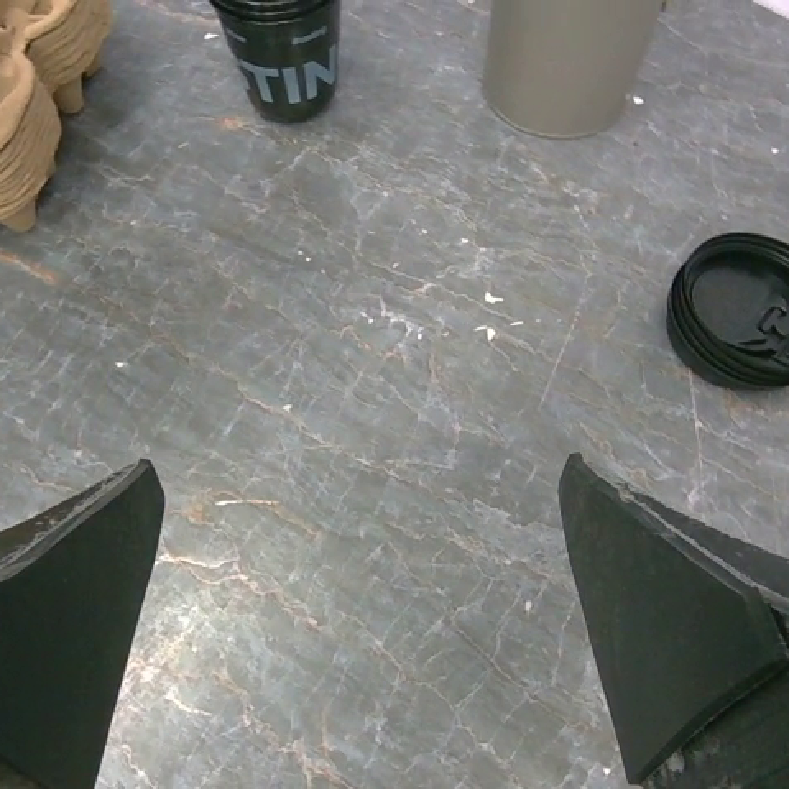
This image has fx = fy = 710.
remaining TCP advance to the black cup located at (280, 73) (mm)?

about 365 mm

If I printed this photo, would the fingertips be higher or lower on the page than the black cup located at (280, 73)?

lower

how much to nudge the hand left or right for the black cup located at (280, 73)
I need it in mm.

left by 54 mm

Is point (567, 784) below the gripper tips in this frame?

yes

